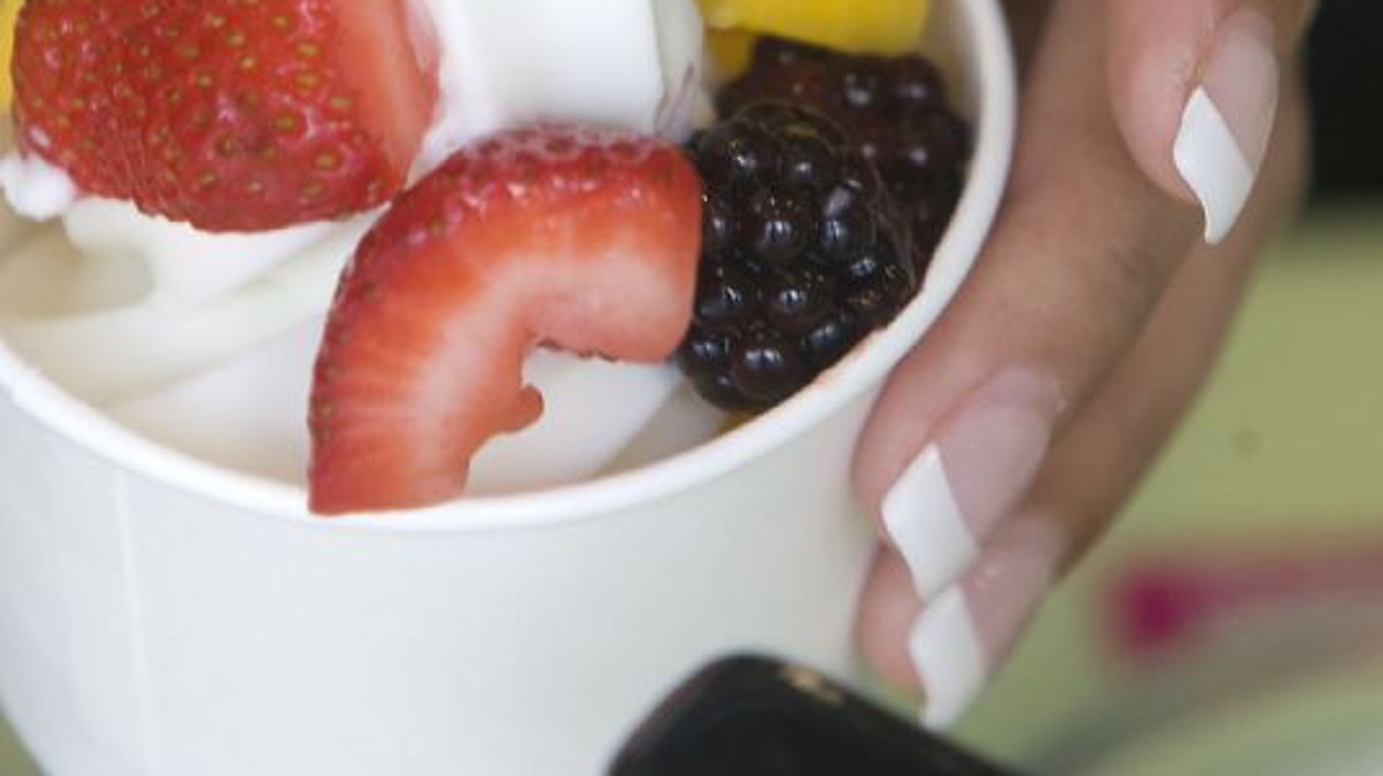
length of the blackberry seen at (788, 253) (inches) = 0.8
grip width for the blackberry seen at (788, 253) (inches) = 0.6
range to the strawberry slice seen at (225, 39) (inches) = 10.2
